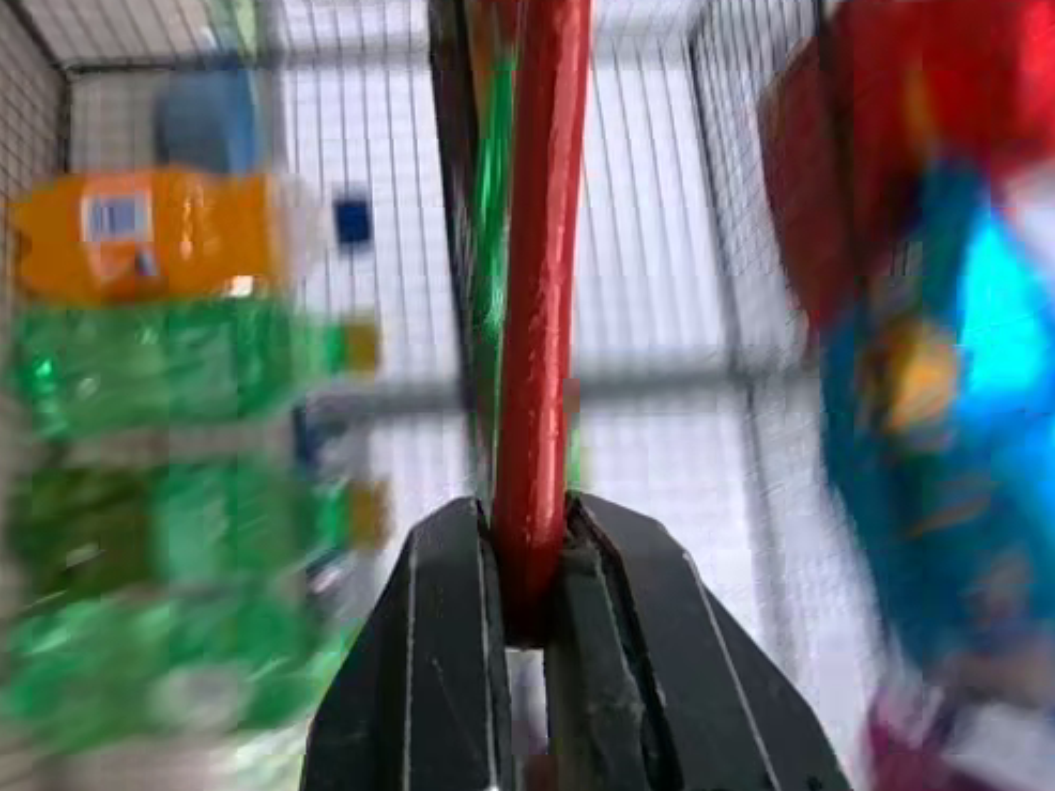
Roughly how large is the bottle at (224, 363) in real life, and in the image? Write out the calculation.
True size ≈ 16.9 cm
Endpoints: (13, 373), (377, 357)
Size in pixels = √((377 − 13)² + (373 − 357)²) = 364 px
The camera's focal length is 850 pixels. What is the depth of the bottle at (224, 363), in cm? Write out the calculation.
Depth = focal length × true size ÷ size in pixels = 850 × 16.9 ÷ 364 = 39.5 cm
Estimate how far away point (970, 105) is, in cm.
26.2
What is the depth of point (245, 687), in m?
0.344
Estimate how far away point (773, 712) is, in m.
0.064
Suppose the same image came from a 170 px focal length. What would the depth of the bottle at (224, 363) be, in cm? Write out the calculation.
Depth = focal length × true size ÷ size in pixels = 170 × 16.9 ÷ 364 = 7.9 cm
